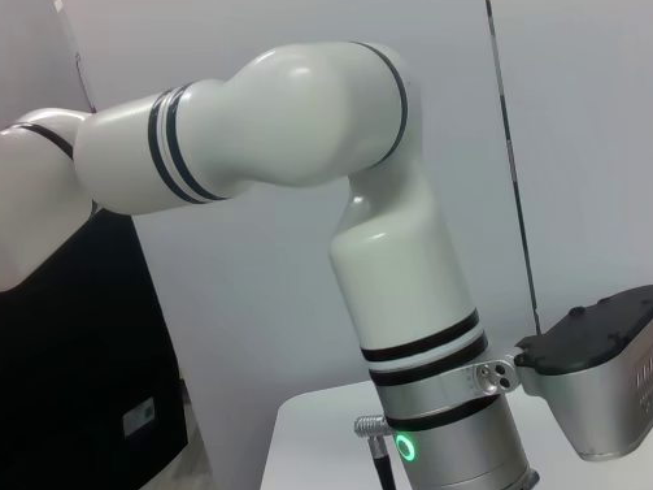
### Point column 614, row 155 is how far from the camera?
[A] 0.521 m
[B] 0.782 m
B

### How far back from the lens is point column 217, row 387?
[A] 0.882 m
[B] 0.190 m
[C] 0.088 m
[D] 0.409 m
A

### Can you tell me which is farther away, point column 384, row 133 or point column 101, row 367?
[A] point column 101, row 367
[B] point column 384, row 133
A

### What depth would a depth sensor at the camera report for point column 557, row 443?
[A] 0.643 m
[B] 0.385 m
A

